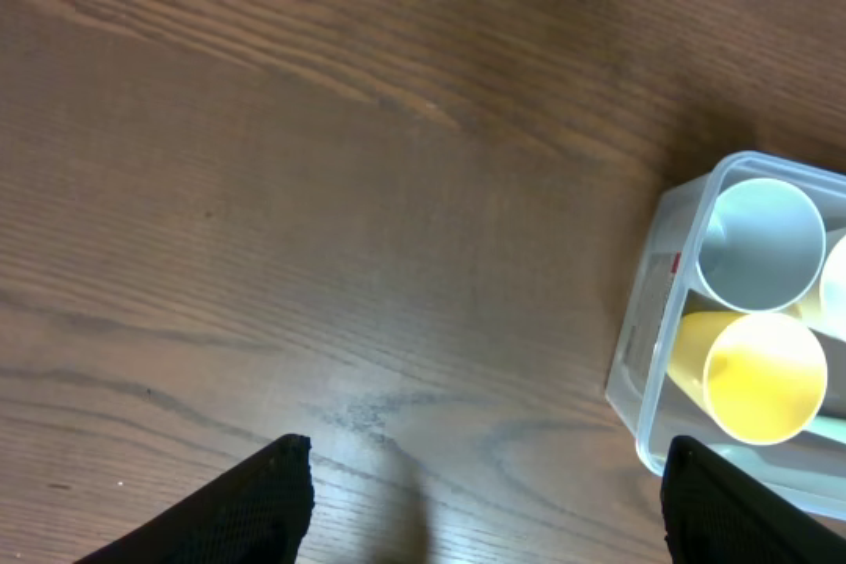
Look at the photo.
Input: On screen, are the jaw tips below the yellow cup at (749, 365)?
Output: yes
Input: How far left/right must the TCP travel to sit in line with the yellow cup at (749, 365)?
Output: 17.1 centimetres to the right
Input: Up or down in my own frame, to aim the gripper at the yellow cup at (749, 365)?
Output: down
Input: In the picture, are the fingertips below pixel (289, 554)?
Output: no
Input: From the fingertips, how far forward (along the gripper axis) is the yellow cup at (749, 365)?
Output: 19.5 centimetres
